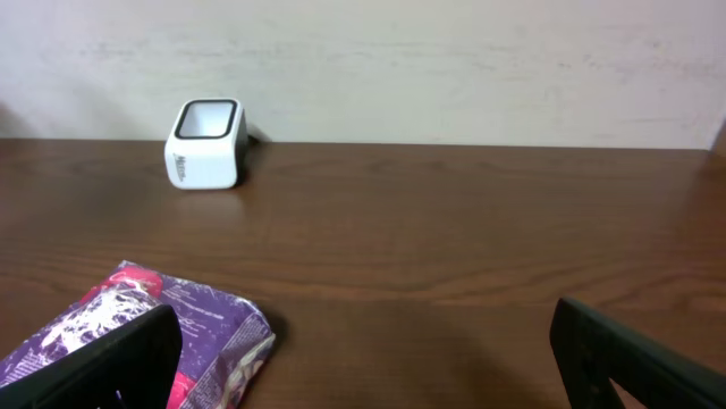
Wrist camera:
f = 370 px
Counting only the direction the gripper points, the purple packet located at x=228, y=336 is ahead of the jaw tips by 9.4cm.
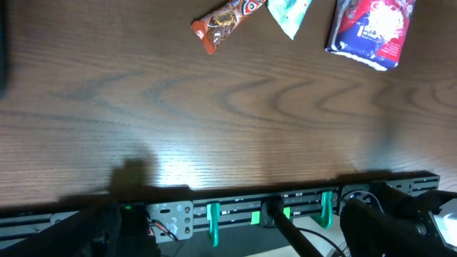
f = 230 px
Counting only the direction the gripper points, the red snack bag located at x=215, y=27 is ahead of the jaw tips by 31.1cm.
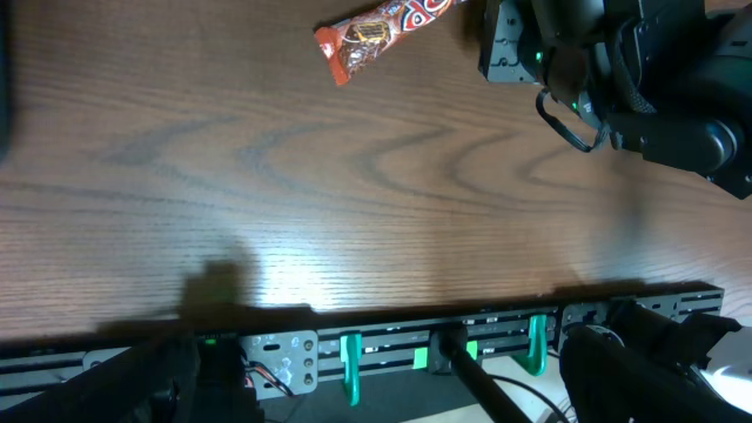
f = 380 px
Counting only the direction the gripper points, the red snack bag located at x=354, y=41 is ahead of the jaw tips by 31.1cm.
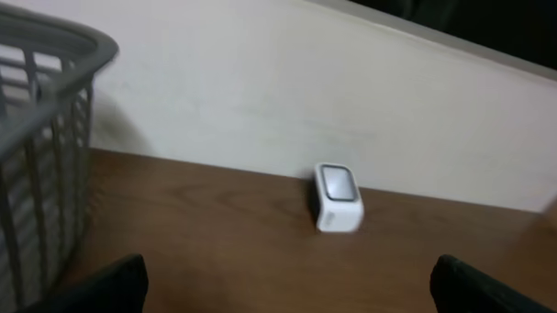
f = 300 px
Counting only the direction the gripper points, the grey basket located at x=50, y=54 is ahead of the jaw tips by 28.0cm.
